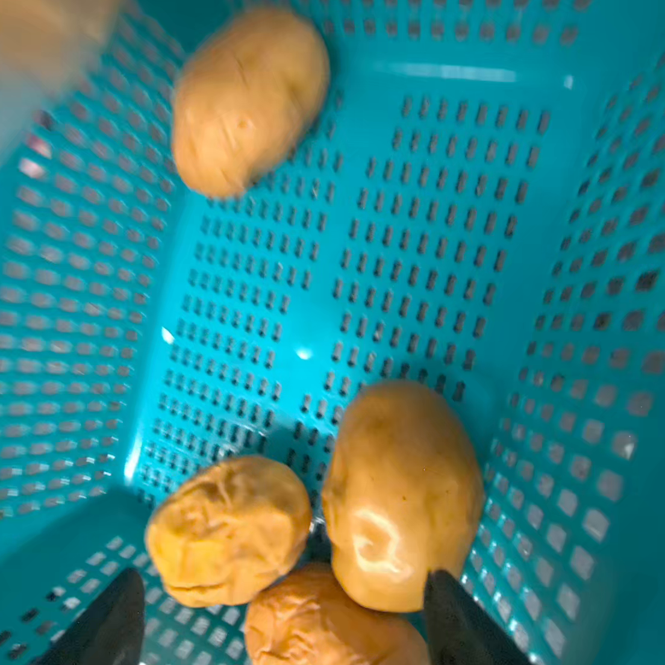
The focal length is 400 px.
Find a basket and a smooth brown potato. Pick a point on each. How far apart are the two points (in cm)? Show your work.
Basket: pixel (553, 218), depth: about 17.9 cm
Smooth brown potato: pixel (228, 529), depth: about 18.0 cm
Difference across the image: about 19.3 cm
Depth difference = 18.0 - 17.9 = 0.1 cm
Total distance = sqrt(difference across the image^2 + depth difference^2) = sqrt(19.3^2 + 0.1^2) = 19.3 cm
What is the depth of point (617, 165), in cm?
14.5
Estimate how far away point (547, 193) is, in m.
0.180
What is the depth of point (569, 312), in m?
0.154
